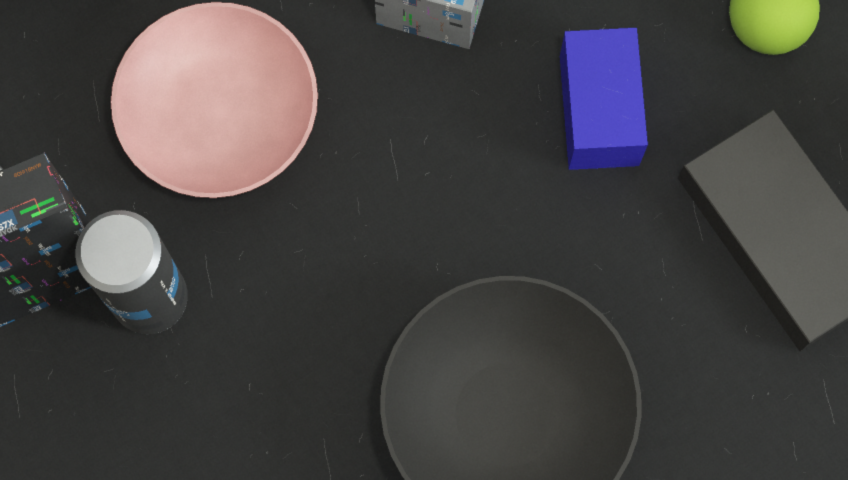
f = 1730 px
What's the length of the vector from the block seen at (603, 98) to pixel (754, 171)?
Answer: 11.5 cm
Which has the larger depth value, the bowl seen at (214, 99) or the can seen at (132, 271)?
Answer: the bowl
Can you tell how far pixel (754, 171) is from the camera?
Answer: 119.0 cm
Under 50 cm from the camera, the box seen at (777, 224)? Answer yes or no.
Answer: no
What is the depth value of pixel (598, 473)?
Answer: 113.9 cm
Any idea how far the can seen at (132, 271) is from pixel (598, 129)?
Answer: 33.3 cm
